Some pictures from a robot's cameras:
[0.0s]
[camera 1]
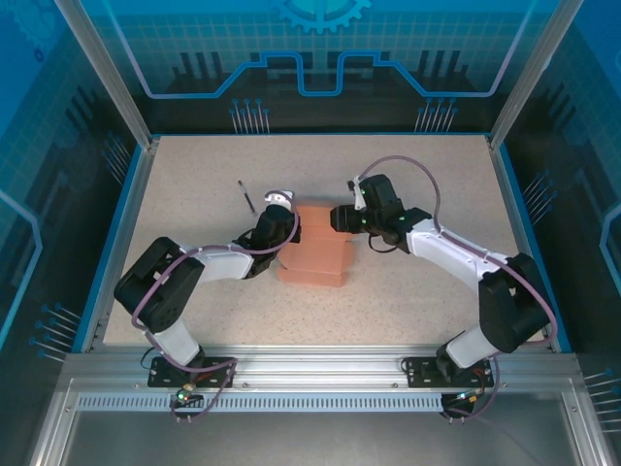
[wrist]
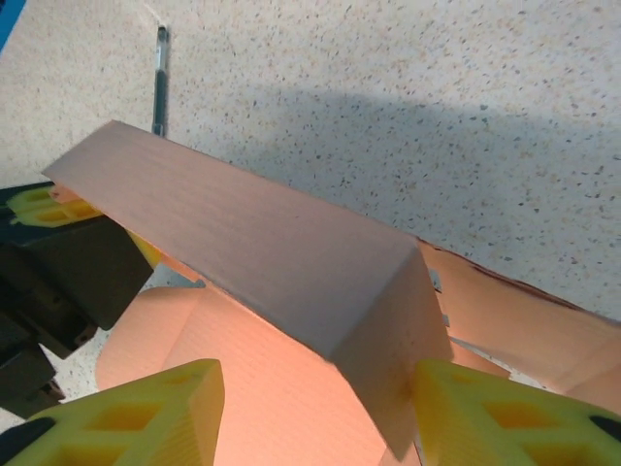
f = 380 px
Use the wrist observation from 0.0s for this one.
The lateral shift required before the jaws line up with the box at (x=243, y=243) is 19 mm left.
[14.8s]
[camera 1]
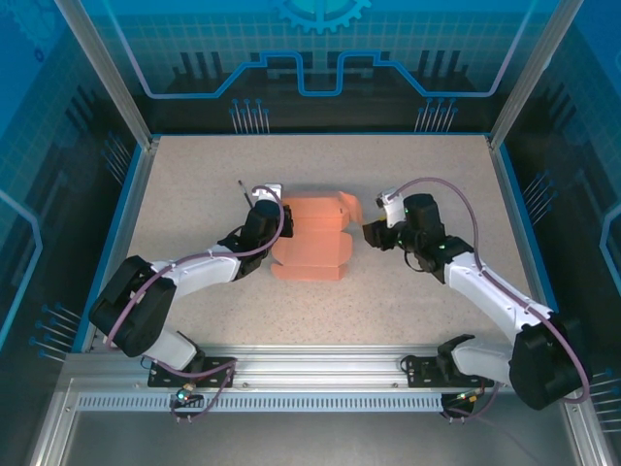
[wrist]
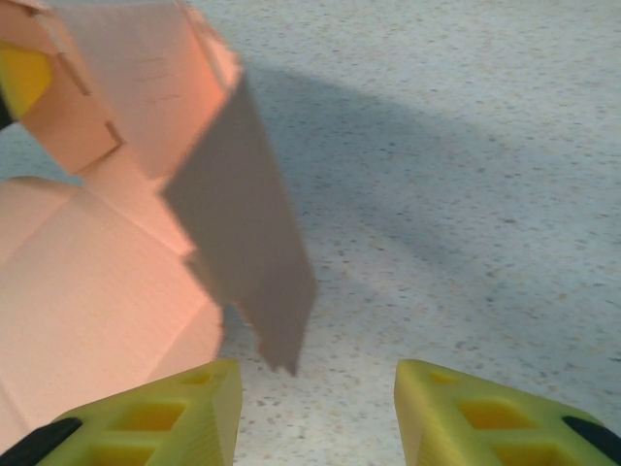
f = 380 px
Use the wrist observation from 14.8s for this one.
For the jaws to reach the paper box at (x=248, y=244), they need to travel 18 mm left, 26 mm up and 21 mm forward.
